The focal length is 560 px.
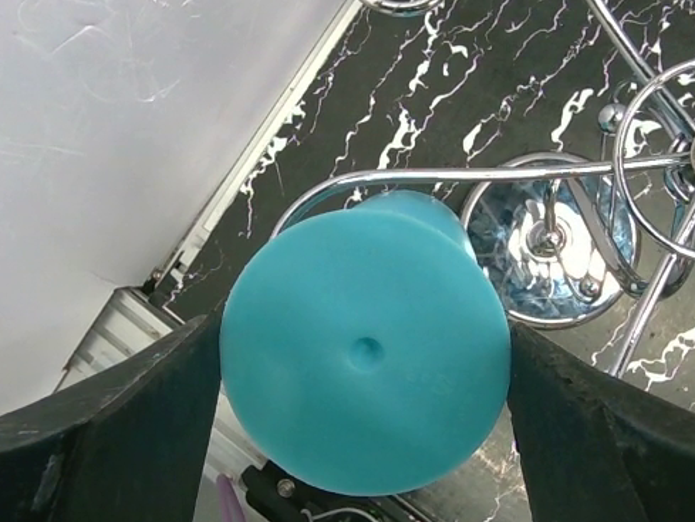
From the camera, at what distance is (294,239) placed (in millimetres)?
139

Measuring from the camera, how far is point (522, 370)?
0.129 meters

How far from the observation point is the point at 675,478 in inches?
2.53

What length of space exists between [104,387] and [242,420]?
52mm

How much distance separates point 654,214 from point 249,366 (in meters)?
0.407

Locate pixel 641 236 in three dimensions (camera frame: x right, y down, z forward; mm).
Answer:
(239, -20, 441)

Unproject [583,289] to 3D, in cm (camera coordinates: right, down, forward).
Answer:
(18.4, 2.2, 42.7)

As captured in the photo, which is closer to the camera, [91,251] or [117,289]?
[91,251]

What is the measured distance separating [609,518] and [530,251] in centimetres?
36.7

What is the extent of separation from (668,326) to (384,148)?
0.901 feet

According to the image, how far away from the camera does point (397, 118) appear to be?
483 millimetres

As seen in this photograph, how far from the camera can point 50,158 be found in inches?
13.94

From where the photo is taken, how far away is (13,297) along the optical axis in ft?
1.348

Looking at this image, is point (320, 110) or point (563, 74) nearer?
point (563, 74)

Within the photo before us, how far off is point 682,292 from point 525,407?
37.9 centimetres

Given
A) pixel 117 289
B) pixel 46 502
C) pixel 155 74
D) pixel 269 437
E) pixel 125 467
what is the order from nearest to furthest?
pixel 46 502, pixel 125 467, pixel 269 437, pixel 155 74, pixel 117 289

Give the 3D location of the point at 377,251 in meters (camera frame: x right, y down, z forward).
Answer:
(0.007, -0.002, 0.136)

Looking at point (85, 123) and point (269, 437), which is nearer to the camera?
point (269, 437)

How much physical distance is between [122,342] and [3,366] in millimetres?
100

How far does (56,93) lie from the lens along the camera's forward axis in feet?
1.068

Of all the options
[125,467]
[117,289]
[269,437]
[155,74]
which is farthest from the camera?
[117,289]

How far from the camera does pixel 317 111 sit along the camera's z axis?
498 mm

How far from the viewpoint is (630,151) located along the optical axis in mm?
443
